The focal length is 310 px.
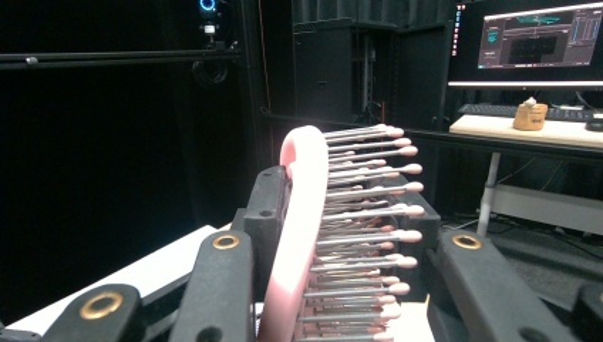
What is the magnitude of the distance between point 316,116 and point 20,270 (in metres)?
1.31

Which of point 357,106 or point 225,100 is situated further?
point 357,106

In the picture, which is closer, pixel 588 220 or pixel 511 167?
pixel 588 220

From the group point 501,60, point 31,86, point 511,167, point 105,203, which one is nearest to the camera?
point 31,86

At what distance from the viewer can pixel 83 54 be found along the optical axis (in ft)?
3.09

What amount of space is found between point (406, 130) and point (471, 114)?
1.413ft

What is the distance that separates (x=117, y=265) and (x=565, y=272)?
2017 millimetres

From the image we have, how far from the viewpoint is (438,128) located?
57.04 inches

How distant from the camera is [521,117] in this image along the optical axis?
102.8cm

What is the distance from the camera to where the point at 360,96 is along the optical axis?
190.7 centimetres

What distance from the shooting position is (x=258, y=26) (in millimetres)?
1355

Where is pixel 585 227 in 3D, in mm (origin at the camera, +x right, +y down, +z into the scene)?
(1234, 245, 1333)

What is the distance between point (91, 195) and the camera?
110.5 centimetres

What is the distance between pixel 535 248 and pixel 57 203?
2189 mm

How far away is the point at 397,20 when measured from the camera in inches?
75.06

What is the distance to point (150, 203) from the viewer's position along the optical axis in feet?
4.20

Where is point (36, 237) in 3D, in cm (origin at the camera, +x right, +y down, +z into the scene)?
(-86.4, 21.7, 100.2)
